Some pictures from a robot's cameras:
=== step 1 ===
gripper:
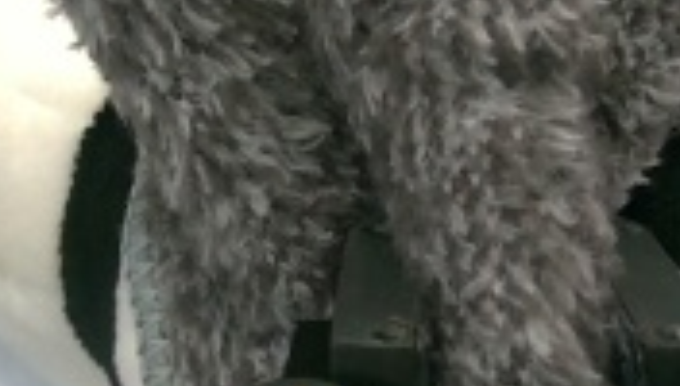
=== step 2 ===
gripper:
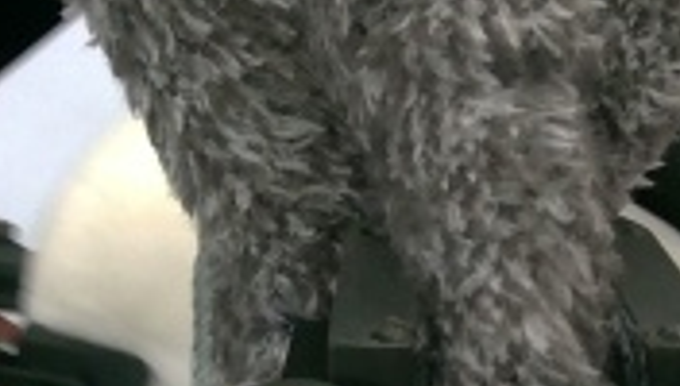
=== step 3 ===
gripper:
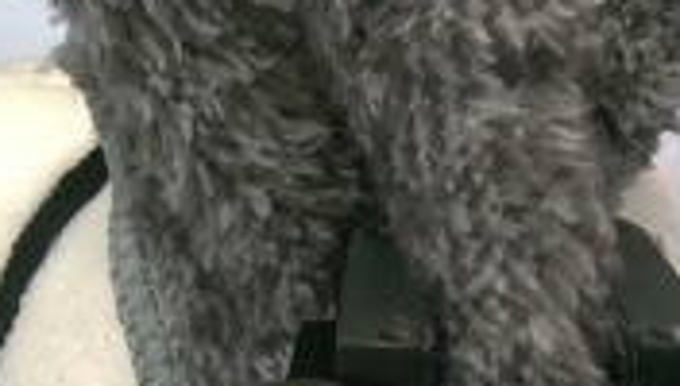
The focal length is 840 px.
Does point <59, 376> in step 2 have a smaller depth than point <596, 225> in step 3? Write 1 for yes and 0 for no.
0
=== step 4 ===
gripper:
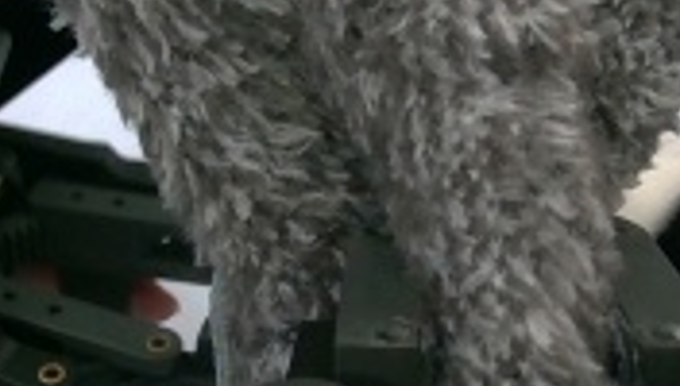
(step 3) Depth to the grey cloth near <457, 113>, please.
About 8 cm.
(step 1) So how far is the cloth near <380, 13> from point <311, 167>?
About 2 cm.
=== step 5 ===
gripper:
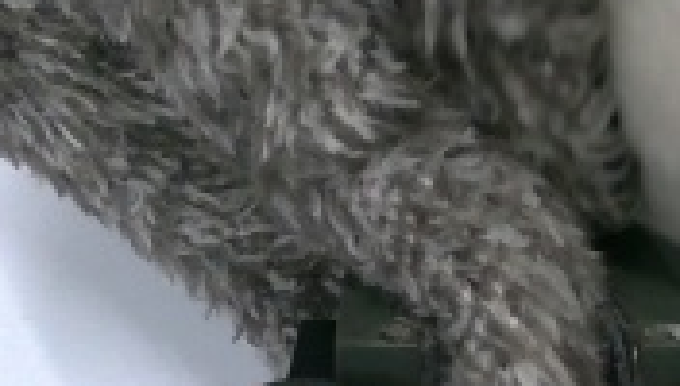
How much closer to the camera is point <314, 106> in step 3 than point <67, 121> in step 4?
35 cm.
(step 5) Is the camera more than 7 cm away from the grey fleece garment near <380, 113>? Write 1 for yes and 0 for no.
1
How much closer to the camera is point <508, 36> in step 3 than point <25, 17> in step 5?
2 cm.
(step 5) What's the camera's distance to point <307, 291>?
About 10 cm.
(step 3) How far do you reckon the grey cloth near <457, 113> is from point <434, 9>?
About 1 cm.
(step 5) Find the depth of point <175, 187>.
About 10 cm.
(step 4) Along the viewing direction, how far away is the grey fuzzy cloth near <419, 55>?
About 8 cm.
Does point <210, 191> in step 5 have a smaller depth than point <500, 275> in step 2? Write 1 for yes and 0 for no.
0
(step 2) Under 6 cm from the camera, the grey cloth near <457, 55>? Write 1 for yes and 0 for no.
0
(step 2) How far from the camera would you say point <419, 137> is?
About 8 cm.
